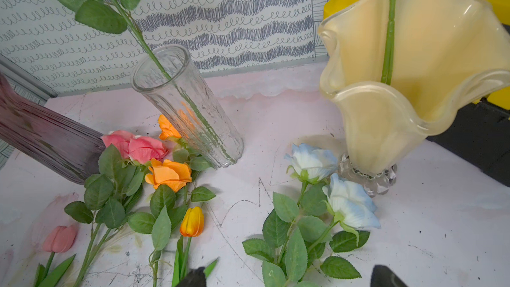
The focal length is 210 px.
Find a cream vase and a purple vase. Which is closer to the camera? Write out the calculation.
Cream vase: at (413, 69), depth ≈ 22.8 cm
Purple vase: at (42, 128), depth ≈ 35.0 cm
Compare the depths: 22.8 < 35.0
Closer: cream vase
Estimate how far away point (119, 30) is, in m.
0.26
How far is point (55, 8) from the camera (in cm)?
45.4
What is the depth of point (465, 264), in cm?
28.1
